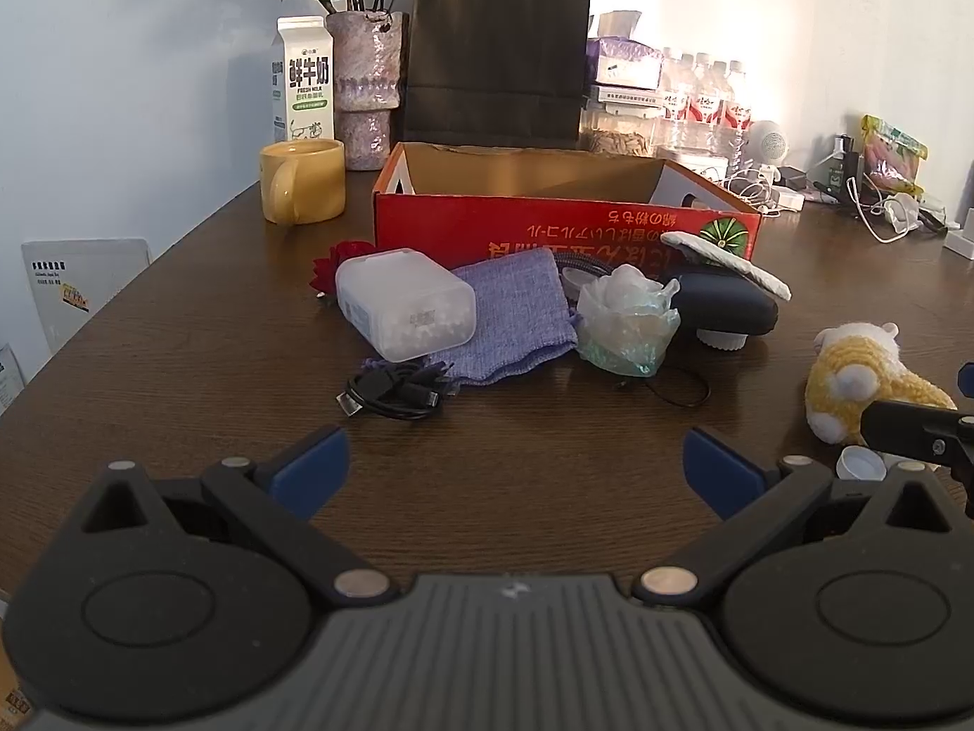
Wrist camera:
Is the yellow mug positioned on the right or on the left of the black paper bag at <498, 32>, as seen in the image?
=> left
Which way along the image's horizontal axis does the milk carton at <303, 45> need to go to meet the black paper bag at <498, 32>? Reply with left or right.
=> right
Using the yellow mug as the baseline, is the translucent plastic container at <413, 309> farther from the camera or closer to it?
=> closer
